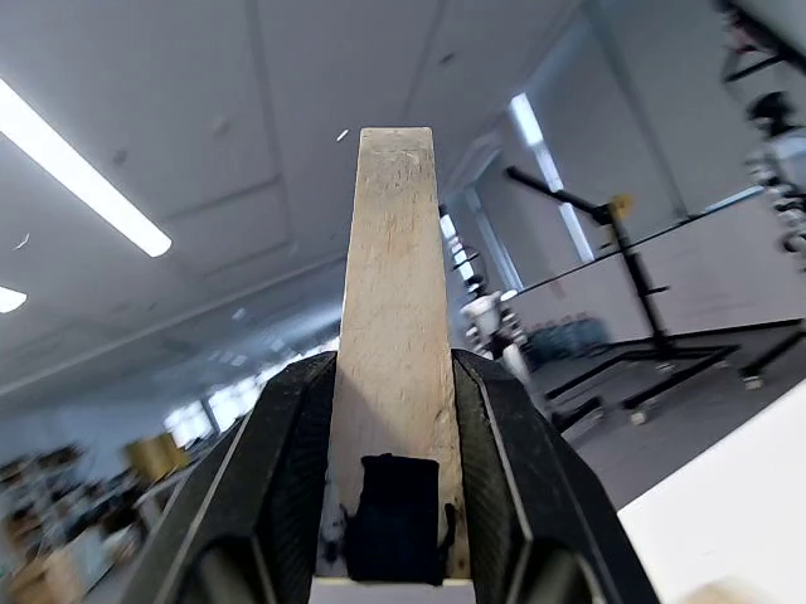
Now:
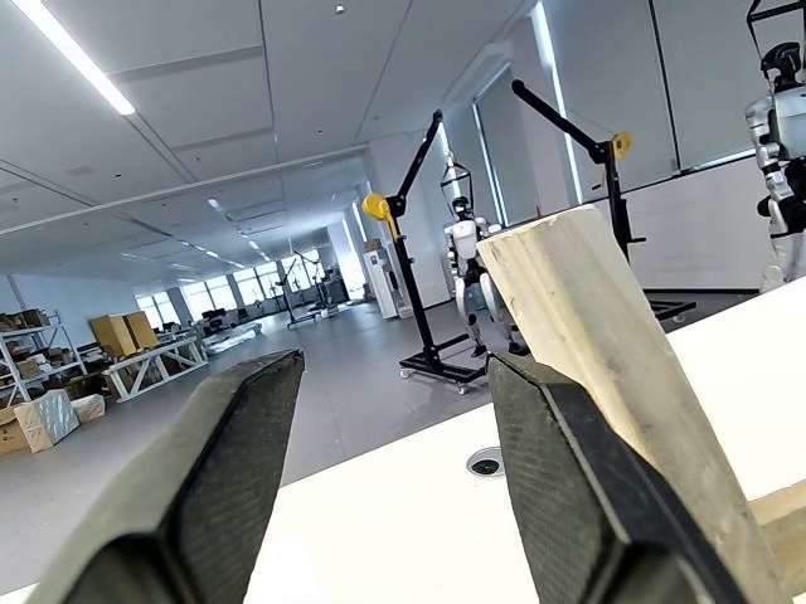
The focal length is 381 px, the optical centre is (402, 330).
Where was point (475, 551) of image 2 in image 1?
out of view
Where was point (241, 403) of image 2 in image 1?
on the gripper
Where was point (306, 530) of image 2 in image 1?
out of view
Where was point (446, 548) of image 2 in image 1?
out of view
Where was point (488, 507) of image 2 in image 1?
out of view
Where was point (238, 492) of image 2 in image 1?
on the gripper
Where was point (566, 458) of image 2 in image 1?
on the gripper
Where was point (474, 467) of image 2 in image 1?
out of view
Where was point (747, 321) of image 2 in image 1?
out of view
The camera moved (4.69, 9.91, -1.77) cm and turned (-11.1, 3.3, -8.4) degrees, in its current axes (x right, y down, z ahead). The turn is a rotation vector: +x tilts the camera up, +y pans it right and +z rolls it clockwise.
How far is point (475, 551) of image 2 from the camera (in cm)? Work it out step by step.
In image 1: out of view, so can't triangulate
Depth by eye ~ 30.5 cm
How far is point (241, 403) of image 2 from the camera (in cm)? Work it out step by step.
In image 1: it moves with the camera, so can't triangulate
Depth by eye ~ 6.8 cm
